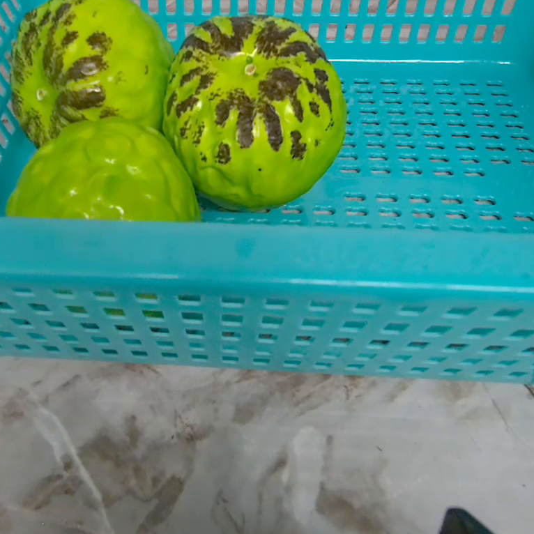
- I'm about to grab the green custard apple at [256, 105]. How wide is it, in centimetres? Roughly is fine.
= 7
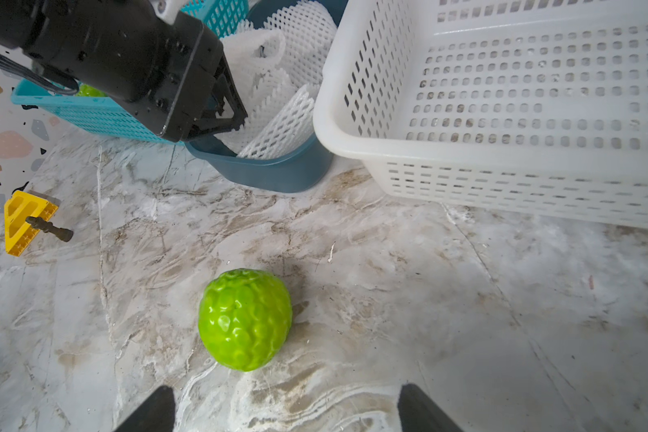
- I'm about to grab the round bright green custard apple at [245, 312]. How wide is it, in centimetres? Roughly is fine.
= 7
